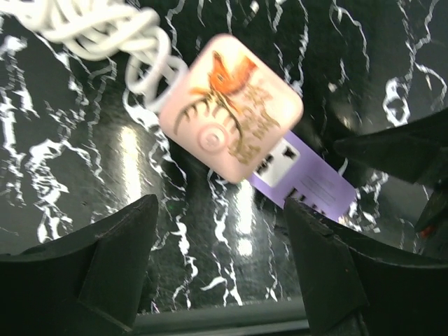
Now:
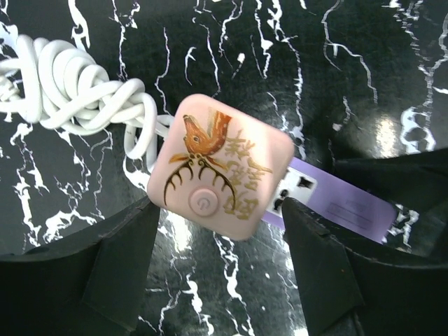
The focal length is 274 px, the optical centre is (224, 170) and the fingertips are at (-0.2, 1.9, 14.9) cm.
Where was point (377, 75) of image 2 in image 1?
[372, 45]
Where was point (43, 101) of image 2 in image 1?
[51, 8]
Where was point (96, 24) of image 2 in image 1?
out of view
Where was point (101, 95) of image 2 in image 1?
[116, 16]
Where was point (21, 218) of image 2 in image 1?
[2, 143]
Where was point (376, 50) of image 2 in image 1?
[374, 21]
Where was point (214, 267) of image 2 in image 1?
[205, 209]
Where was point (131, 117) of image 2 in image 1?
[141, 49]
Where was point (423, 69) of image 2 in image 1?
[408, 45]
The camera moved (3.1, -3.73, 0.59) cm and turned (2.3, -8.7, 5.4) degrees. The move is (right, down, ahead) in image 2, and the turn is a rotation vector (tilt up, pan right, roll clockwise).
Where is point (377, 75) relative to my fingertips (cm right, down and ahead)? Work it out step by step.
Match in image 1: (372, 45)
Lens distortion: small
Without the rotation = (372, 45) rotated by (-2.3, 8.7, -5.4) degrees = (414, 30)
Parallax in y = 30 - 75 = -45 px
Pixels from centre = 30 - 170 = -140 px
Depth = (focal length * move down - pixels from centre * move ahead) / parallax = (274 * (-3.73) - (-140) * 0.59) / (-45) = (-1022.02 - (-82.6)) / (-45) = -939.42 / (-45) = 20.9 cm
Right of the camera ≈ 11.9 cm
Down from the camera ≈ -7.3 cm
From the fingertips = (right, down, depth) - fingertips = (11.9, -7.3, 20.9) - (-0.2, 1.9, 14.9) = (12.1, -9.2, 6.0) cm
Between the fingers? no
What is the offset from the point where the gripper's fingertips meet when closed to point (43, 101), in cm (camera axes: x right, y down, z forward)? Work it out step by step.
Match in image 1: (51, 8)
Lens distortion: small
Without the rotation = (51, 8) rotated by (-2.3, 8.7, -5.4) degrees = (95, 48)
Parallax in y = 48 - 101 = -53 px
Pixels from centre = 48 - 170 = -122 px
Depth = (focal length * move down - pixels from centre * move ahead) / parallax = (274 * (-3.73) - (-122) * 0.59) / (-53) = (-1022.02 - (-71.98)) / (-53) = -950.04 / (-53) = 17.9 cm
Right of the camera ≈ -12.0 cm
Down from the camera ≈ -4.6 cm
From the fingertips = (right, down, depth) - fingertips = (-12.0, -4.6, 17.9) - (-0.2, 1.9, 14.9) = (-11.8, -6.5, 3.0) cm
Between the fingers? no
